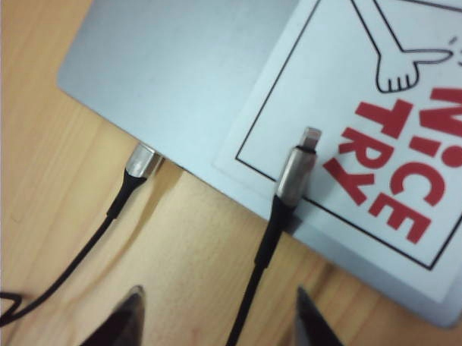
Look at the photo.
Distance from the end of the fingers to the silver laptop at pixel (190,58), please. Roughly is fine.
11 cm
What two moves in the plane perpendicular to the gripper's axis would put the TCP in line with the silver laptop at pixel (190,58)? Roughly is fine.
2 cm to the left, then 5 cm up
